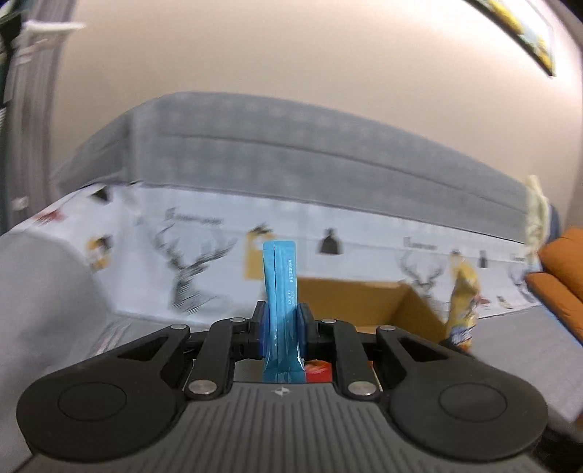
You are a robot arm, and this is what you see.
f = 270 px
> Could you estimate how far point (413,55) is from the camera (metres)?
0.704 m
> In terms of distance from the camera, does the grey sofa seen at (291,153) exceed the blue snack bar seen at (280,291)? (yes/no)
Yes
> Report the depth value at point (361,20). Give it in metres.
0.644 m
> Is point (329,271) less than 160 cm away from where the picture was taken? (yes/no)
Yes
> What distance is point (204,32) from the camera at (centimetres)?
61.6 cm
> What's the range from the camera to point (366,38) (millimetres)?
673 mm
